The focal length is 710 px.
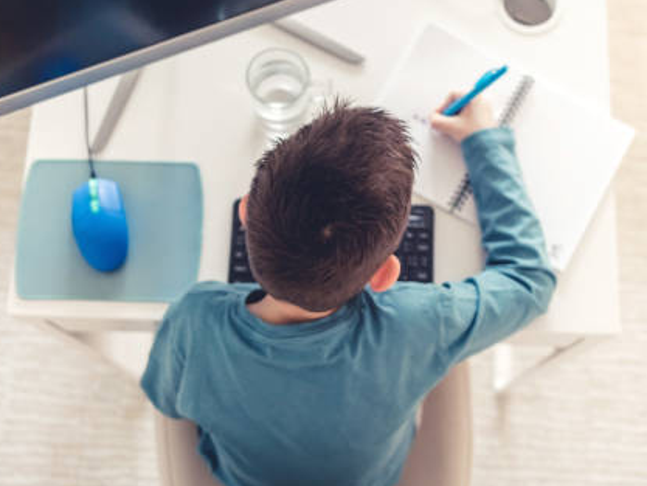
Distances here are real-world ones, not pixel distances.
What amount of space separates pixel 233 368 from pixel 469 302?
27 centimetres

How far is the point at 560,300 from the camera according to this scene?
0.89 meters

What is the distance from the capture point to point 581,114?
94 cm

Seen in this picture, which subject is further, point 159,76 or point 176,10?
point 159,76

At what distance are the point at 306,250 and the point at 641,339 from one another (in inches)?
44.8

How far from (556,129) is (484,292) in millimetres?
271

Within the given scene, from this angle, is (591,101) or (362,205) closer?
(362,205)

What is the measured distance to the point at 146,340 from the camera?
1395 mm

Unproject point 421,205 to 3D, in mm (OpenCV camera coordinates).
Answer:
(125, -48, 903)

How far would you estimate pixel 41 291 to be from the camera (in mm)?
890

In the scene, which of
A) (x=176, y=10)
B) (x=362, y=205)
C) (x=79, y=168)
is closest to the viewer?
(x=362, y=205)

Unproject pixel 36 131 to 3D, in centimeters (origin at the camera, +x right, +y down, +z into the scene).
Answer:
(-38, -15, 95)

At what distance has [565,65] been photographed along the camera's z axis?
37.9 inches

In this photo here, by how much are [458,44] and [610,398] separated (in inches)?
34.9

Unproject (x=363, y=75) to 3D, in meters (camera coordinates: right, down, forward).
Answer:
(0.06, -0.23, 0.96)

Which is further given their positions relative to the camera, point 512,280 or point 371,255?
point 512,280

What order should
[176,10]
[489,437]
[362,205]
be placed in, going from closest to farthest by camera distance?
[362,205] < [176,10] < [489,437]

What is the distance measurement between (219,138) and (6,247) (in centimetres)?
82

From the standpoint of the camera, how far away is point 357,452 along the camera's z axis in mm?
778

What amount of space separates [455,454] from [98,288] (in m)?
0.53

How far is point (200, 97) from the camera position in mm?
956

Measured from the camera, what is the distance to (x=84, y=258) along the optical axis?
890 millimetres

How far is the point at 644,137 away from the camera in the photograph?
161 cm
